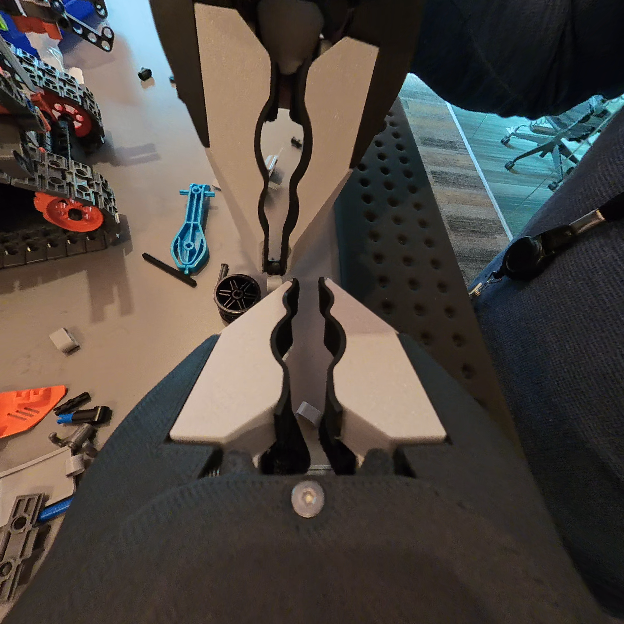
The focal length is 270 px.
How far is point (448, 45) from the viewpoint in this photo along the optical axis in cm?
20.9

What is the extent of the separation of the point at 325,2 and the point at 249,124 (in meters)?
0.04

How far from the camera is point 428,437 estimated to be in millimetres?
64

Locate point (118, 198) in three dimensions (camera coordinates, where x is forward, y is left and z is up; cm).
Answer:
(22.8, 16.5, 9.6)

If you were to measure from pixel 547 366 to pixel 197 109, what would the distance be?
232 millimetres

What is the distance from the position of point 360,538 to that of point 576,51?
357mm

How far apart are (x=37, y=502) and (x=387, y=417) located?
0.17m

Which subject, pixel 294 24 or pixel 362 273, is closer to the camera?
pixel 294 24

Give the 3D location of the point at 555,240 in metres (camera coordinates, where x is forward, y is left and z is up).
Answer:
(0.174, -0.155, 0.046)

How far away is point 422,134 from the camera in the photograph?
2414 millimetres

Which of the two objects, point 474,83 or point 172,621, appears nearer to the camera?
point 172,621

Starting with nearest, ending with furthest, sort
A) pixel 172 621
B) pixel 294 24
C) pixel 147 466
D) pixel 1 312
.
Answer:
pixel 172 621 → pixel 147 466 → pixel 294 24 → pixel 1 312

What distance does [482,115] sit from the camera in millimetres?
2705

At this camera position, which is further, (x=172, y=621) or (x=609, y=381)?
(x=609, y=381)

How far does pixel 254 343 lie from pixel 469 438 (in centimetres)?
6.5

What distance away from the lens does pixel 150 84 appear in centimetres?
30.9

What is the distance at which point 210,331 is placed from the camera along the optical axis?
0.19m

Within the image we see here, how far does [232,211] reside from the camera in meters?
0.13

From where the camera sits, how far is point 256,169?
0.380 feet

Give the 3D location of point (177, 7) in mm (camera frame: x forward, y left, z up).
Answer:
(87, 44, 99)

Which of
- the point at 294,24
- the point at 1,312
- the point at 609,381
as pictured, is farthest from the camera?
the point at 1,312

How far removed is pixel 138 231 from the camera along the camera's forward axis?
216mm

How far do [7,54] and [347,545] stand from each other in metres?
0.31
